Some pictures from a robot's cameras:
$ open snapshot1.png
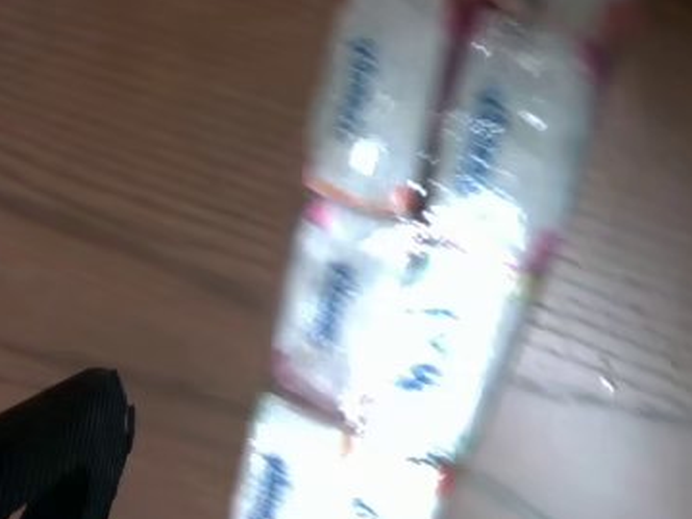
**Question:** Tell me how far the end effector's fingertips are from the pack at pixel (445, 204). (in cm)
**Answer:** 5.9 centimeters

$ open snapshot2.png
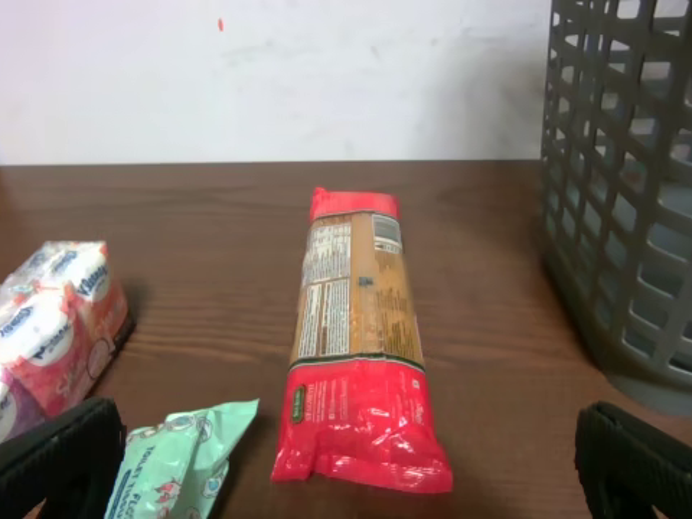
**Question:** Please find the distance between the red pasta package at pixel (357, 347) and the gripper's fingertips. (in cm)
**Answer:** 19.7 centimeters

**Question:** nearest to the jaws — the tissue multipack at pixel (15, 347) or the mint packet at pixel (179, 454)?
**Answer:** the mint packet

